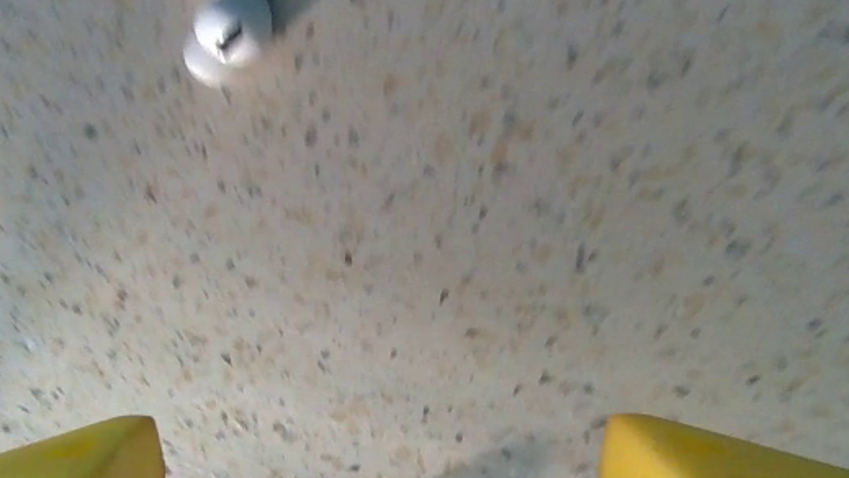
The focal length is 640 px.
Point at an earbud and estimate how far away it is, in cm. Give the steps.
Location: (231, 31)
Endpoints: (193, 20), (268, 5)
Size in the image = √((268 − 193)² + (20 − 5)²) = 76 px
Real size ≈ 1.6 cm
Depth = focal length × real size / size in the image = 640 × 1.6 / 76 = 13.5 cm
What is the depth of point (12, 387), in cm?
18.0
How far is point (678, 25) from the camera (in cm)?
11.1
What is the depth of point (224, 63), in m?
0.134
